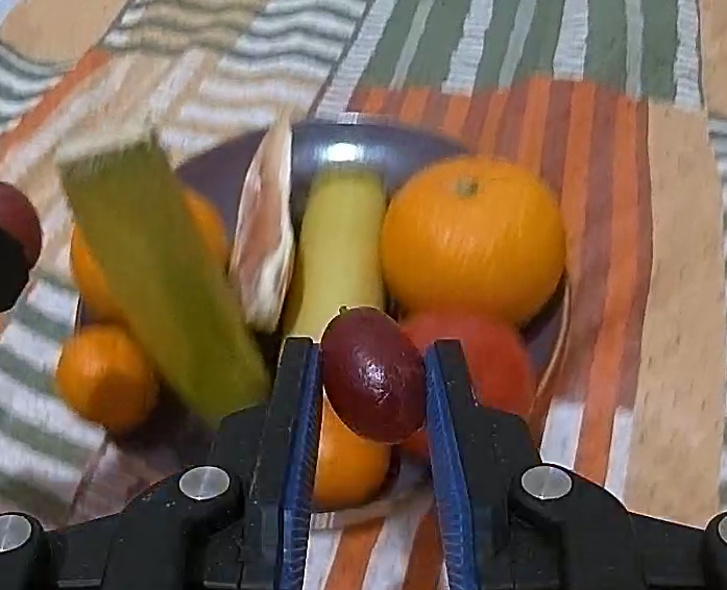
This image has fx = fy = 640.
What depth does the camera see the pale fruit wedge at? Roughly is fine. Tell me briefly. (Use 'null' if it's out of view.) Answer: Looks like 230 millimeters.
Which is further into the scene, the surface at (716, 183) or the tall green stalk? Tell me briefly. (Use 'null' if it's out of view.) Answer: Farther: the surface at (716, 183)
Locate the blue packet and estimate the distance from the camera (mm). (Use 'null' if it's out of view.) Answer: null
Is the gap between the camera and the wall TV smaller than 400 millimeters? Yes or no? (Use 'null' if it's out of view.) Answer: null
